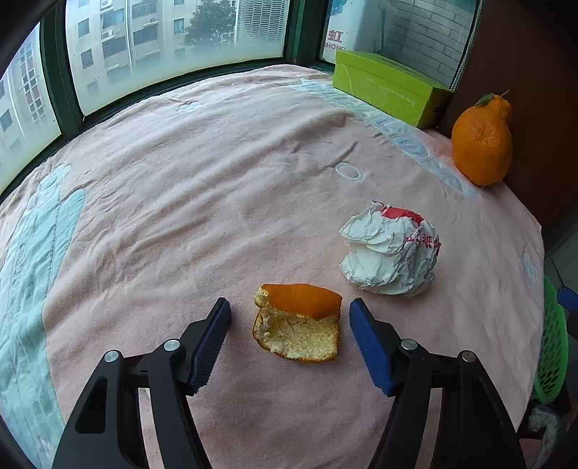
Query: How much further away from here is pixel (129, 186) than pixel (356, 375) (metres)?
Result: roughly 0.063 metres
Query: the depth at pixel (393, 91) (metres)?
Result: roughly 0.277 metres
Query: Give the depth of pixel (333, 158) relative to the camera. I need it in metres.
Result: roughly 0.211 metres
